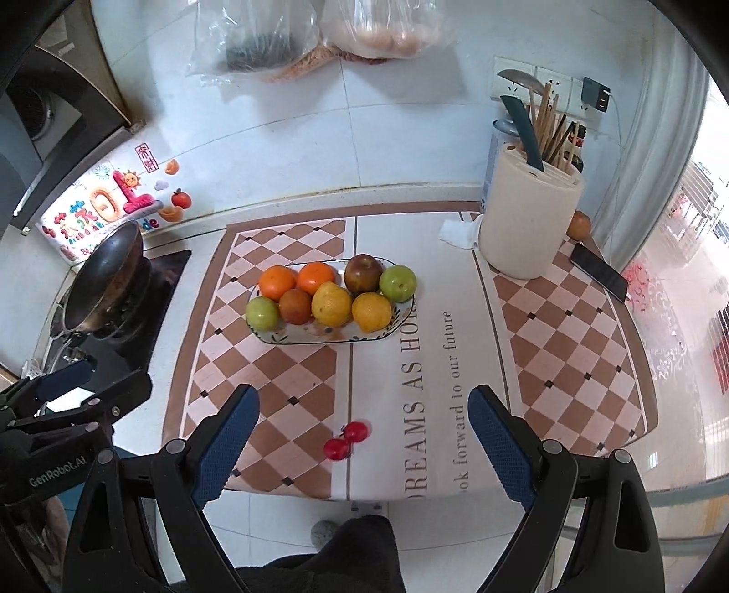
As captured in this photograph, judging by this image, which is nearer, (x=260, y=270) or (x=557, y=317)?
(x=557, y=317)

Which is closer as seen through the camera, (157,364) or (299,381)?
(299,381)

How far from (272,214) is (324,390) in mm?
436

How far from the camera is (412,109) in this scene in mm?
415

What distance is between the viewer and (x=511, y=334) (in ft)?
1.321

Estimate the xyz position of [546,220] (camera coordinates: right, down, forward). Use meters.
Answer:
(0.276, -0.133, 0.340)

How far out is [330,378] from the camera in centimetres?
40.3

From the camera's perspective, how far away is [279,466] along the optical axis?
33.7cm

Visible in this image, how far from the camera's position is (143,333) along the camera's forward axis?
48.8 cm

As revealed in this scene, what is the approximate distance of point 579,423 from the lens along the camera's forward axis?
30.5 centimetres

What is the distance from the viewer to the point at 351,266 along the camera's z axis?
1.411ft

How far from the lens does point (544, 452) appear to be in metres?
0.064

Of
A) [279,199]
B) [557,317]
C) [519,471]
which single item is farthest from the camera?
[279,199]

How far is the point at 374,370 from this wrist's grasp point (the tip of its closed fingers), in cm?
27.9

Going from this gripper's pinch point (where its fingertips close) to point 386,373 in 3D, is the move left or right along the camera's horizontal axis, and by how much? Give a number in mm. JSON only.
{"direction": "right", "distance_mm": 33}

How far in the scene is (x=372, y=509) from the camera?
2.938 ft

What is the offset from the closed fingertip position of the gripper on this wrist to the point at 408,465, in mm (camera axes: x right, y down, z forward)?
(59, 166, 194)

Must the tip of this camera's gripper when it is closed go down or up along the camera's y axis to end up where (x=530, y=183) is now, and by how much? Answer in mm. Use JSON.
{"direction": "up", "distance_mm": 212}

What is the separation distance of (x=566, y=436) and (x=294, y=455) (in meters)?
0.397

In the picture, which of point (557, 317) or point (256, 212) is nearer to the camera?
point (557, 317)

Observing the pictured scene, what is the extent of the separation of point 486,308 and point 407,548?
3.250 ft

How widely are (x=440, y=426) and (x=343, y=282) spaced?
0.921 ft

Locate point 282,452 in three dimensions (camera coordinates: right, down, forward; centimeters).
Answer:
(-11.3, 20.2, 34.9)

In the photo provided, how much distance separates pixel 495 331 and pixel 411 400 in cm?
17.2

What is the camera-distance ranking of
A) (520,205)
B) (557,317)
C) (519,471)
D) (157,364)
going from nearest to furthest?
(519,471) → (520,205) → (557,317) → (157,364)

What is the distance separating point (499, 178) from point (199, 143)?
57.8 cm

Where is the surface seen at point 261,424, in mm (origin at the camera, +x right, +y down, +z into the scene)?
(-149, 171, 373)
